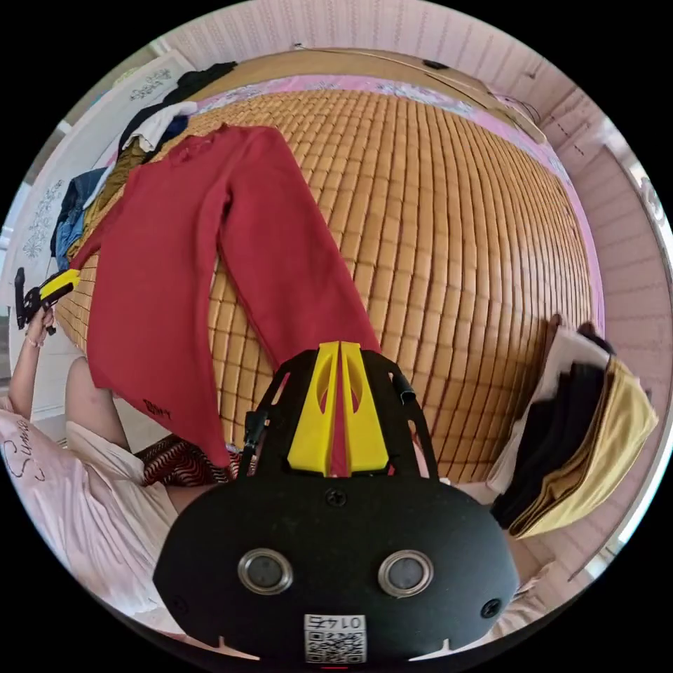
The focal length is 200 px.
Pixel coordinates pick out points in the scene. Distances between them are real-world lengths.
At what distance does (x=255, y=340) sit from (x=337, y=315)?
107mm

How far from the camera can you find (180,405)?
0.24 metres

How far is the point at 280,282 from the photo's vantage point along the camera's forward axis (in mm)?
229

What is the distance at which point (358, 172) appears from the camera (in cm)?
23.4

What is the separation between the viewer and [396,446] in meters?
0.06

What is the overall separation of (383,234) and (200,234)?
0.26m

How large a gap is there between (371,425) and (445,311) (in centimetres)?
21.2

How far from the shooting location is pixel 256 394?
0.23 meters

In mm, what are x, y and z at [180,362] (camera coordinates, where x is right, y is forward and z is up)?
(-230, 233, -28)

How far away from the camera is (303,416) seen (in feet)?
0.24

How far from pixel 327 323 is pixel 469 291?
19.5 cm

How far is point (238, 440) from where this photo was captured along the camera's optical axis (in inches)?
9.23

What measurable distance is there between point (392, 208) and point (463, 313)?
0.17 m

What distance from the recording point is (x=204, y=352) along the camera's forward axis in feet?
0.75

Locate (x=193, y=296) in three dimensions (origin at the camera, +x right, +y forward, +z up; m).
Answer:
(-0.203, 0.229, 0.065)

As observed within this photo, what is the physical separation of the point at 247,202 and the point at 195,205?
114 millimetres

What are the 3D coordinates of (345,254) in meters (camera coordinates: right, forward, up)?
(0.010, 0.229, 0.109)

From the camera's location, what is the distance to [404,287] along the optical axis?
0.746ft
